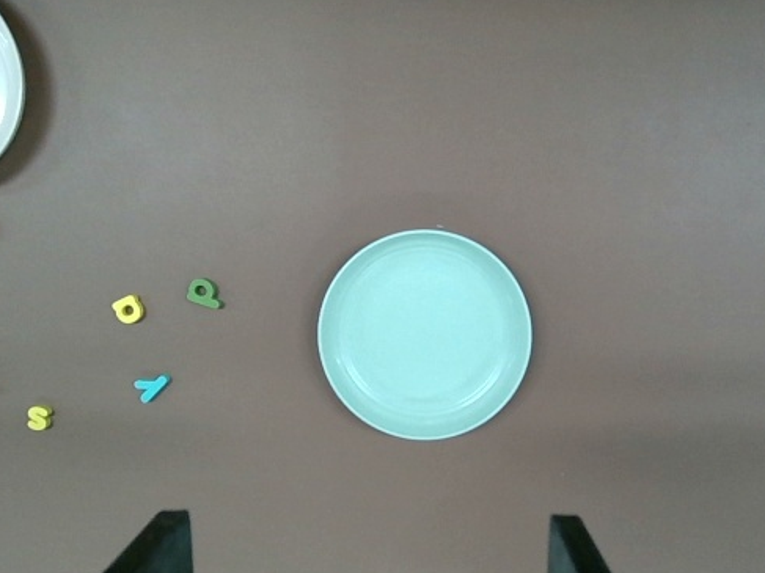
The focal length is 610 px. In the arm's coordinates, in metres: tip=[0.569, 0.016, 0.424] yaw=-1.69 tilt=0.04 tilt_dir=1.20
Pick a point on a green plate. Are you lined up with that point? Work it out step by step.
Green plate: at (423, 327)
Spot straight below the gripper: (416, 322)
Gap right in the picture: about 0.008 m
Gap up in the picture: about -0.005 m
Picture right, in the arm's axes = (cos(yaw), sin(yaw)) = (cos(-1.69), sin(-1.69)) = (-0.119, -0.993)
Picture up, in the arm's axes = (-sin(yaw), cos(yaw)) = (0.993, -0.119)
Move = gap right * picture right + gap up * picture up = 0.008 * (-0.119, -0.993) + (-0.005) * (0.993, -0.119) = (-0.006, -0.007) m
Target = tip + move = (0.569, 0.016) + (-0.006, -0.007) = (0.563, 0.009) m
Length of the move = sqrt((-0.006)^2 + (-0.007)^2) = 0.009 m
Lined up (within 0.02 m)? 0.009 < 0.02, so yes
